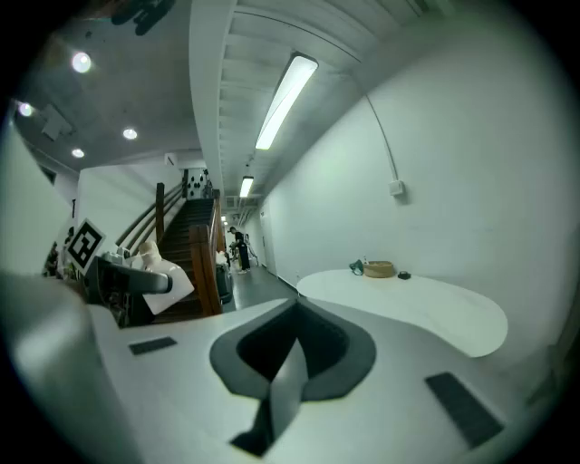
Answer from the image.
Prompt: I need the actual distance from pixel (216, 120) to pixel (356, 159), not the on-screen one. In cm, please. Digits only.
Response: 146.8

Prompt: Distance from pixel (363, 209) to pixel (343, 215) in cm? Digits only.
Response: 23.1

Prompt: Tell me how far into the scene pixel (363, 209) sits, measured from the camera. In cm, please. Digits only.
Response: 103.2

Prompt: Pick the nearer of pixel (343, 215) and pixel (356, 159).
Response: pixel (356, 159)

